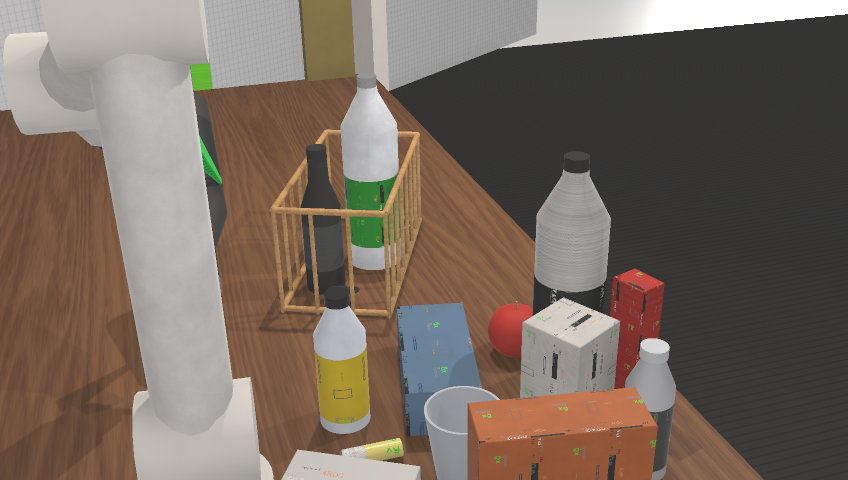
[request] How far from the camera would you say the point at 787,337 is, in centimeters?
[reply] Approximately 259.9 cm.
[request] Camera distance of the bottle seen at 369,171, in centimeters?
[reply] 138.6 cm.
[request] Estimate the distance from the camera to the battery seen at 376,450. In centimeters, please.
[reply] Its depth is about 102.7 cm.
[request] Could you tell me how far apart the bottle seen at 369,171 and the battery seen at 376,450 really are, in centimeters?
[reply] Around 49.9 cm, point to point.
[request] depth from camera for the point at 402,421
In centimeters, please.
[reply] About 110.4 cm from the camera.
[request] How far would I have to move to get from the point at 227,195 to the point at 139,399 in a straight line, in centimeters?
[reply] approx 88.8 cm
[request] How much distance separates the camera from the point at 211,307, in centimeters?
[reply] The point at 211,307 sits about 84.5 cm away.
